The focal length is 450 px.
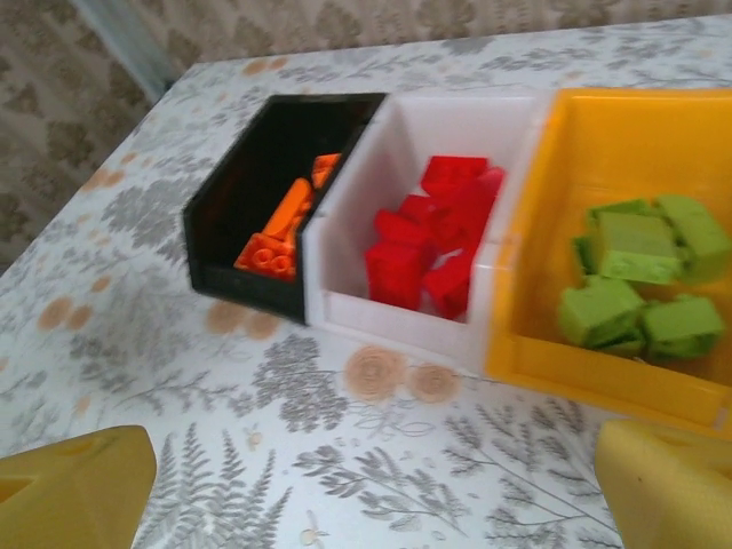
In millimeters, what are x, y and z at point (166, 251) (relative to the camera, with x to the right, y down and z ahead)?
(-205, -23, 450)

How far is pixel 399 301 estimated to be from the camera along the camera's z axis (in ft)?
0.99

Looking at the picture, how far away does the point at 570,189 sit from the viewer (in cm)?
30.7

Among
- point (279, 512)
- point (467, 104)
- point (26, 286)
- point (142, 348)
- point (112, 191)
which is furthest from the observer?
point (112, 191)

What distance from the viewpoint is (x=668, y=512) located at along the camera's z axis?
0.240 feet

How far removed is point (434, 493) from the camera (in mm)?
246

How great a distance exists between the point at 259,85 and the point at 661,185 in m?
0.49

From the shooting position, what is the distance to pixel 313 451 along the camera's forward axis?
11.09 inches

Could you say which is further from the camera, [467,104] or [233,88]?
[233,88]

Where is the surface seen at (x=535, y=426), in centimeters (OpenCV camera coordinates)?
(9.3, 8.5, 24.9)

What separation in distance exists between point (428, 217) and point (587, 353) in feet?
0.43

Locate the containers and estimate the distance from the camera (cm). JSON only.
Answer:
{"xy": [343, 270], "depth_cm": 30.6}

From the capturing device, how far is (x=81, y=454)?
0.08m

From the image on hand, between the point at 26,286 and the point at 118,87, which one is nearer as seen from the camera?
the point at 26,286

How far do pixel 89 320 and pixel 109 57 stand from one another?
473 mm

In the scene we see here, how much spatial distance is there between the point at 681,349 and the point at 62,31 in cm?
80.5

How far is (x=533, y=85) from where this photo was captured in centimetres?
41.2

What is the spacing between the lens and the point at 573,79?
1.310 feet
